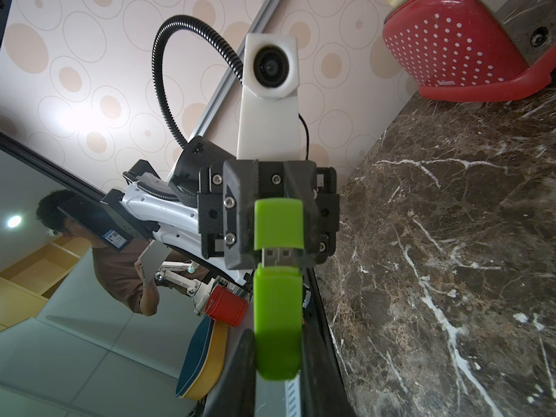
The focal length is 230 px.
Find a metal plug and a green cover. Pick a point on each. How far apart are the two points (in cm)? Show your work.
Metal plug: pixel (277, 256), depth: about 8.8 cm
Green cover: pixel (277, 307), depth: about 8.6 cm
Offset in the image plane: about 1.7 cm
Depth offset = 8.8 - 8.6 = 0.2 cm
Total distance = sqrt(offset in the image plane^2 + depth offset^2) = sqrt(1.7^2 + 0.2^2) = 1.7 cm
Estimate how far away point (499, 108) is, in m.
0.35
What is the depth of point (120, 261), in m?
1.14
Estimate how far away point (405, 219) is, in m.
0.40
